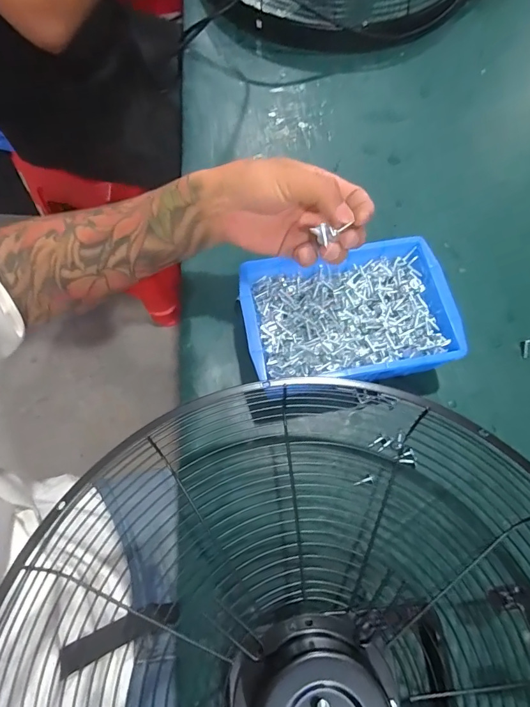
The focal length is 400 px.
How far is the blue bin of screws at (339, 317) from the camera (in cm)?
41.6
